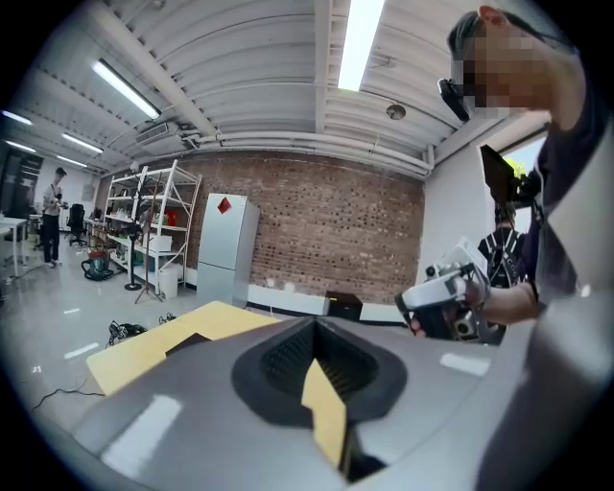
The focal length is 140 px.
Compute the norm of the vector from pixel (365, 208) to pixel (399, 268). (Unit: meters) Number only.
1.093
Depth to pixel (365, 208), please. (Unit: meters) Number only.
2.057
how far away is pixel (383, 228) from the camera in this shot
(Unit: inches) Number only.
80.7
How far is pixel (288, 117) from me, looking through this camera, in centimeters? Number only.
169.9
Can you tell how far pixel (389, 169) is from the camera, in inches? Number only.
79.0
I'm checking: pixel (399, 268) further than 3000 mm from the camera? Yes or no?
No
